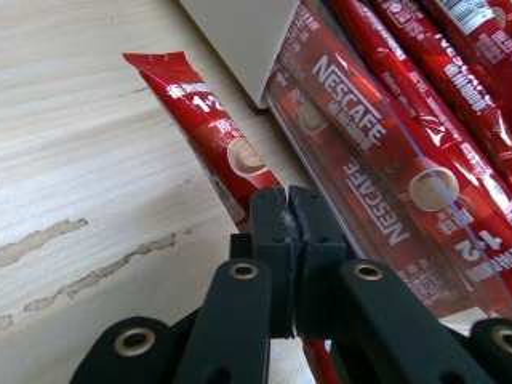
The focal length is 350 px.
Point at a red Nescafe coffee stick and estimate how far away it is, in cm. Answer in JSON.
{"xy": [239, 173], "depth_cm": 10.2}
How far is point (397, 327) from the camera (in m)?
0.06
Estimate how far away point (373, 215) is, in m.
0.14
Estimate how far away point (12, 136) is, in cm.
15.3
